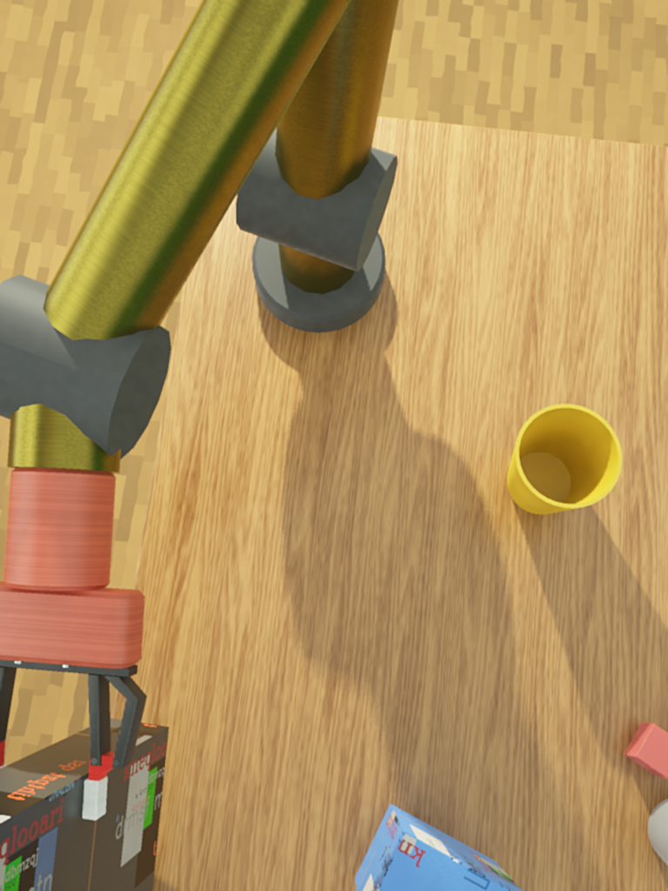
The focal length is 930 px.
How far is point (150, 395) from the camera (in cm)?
65.4
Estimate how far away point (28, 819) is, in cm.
53.7
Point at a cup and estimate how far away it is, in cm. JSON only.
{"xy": [564, 460], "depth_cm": 85.4}
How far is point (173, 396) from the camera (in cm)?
87.6
